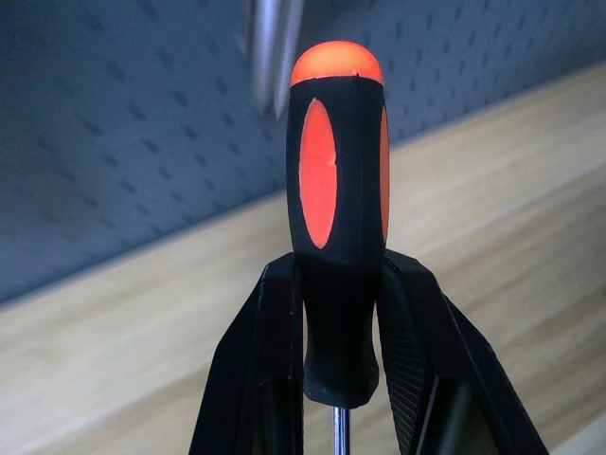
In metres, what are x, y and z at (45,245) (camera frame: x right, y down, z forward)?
(-0.176, 0.011, 0.254)

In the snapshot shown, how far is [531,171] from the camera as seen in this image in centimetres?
30.7

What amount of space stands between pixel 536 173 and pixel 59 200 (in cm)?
35.5

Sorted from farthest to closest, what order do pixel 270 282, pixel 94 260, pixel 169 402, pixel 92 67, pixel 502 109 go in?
pixel 502 109, pixel 94 260, pixel 169 402, pixel 92 67, pixel 270 282

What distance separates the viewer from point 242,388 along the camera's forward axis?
0.202 ft

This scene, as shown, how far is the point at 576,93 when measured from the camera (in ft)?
1.173

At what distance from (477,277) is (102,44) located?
0.260m

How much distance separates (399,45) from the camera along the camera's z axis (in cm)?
26.3

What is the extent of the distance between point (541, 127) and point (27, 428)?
1.450 feet

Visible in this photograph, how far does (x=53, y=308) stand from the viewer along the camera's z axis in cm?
24.9

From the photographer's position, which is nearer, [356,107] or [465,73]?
[356,107]

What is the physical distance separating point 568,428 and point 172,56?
11.69 inches

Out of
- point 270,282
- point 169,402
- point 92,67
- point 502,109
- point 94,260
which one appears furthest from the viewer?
point 502,109

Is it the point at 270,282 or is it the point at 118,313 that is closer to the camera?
the point at 270,282

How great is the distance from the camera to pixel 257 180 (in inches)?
11.62

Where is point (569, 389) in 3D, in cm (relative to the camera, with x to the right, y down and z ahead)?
(15.8, 9.4, 21.8)

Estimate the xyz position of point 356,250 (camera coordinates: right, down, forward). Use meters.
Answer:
(0.012, 0.005, 0.086)

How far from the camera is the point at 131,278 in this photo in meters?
0.259

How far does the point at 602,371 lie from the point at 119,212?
12.85 inches

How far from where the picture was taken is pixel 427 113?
326 millimetres

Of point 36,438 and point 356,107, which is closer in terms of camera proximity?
point 356,107

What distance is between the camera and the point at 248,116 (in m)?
0.249

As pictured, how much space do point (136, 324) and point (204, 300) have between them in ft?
0.149
